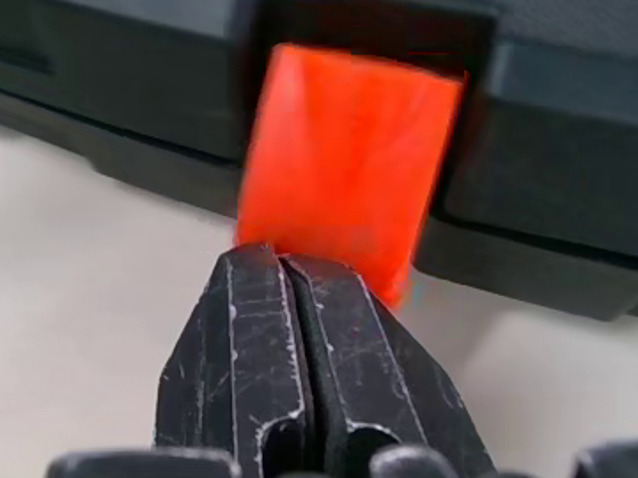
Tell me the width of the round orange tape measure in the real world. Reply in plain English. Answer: Approximately 2.6 centimetres.
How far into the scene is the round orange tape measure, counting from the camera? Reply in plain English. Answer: Its depth is about 9.8 centimetres.
